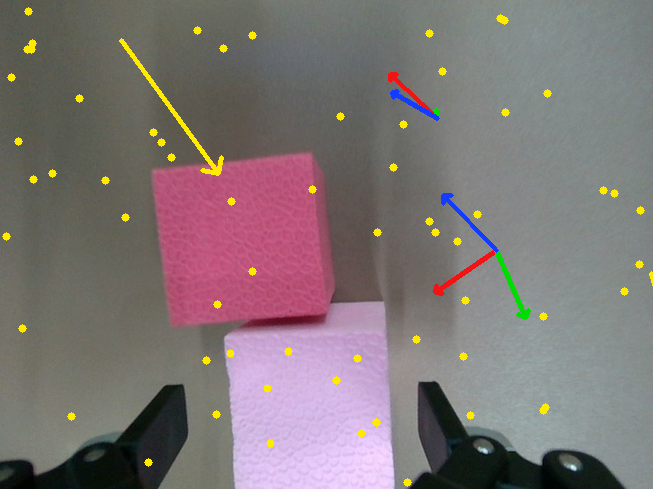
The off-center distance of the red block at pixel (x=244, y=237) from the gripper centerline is 2 cm to the left.
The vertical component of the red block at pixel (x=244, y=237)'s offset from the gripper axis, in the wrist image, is 6 cm up.
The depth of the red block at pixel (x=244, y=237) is 15 cm.
